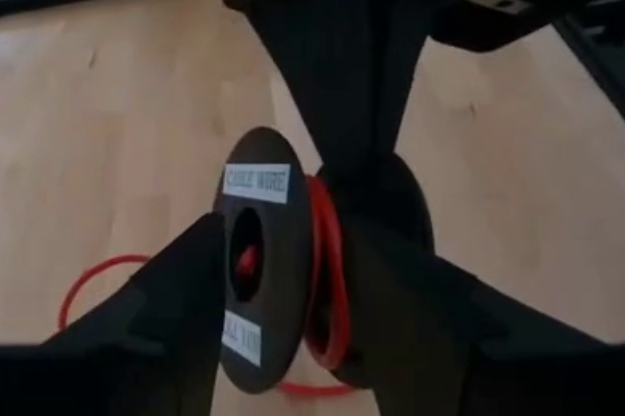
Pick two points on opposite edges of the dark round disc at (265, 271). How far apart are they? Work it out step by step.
Physical size ≈ 6.2 cm
Edge pixels: (259, 127), (270, 387)
Size in the image = √((270 − 259)² + (387 − 127)²) = 260 px
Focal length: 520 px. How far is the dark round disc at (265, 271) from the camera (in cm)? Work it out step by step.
Depth = focal length × physical size / size in the image = 520 × 6.2 / 260 = 12.4 cm
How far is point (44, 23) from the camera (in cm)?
57.6
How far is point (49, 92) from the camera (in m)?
0.494
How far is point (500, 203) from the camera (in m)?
0.338
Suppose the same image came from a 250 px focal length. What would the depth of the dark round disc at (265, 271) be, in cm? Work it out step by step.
Depth = focal length × physical size / size in the image = 250 × 6.2 / 260 = 6.0 cm
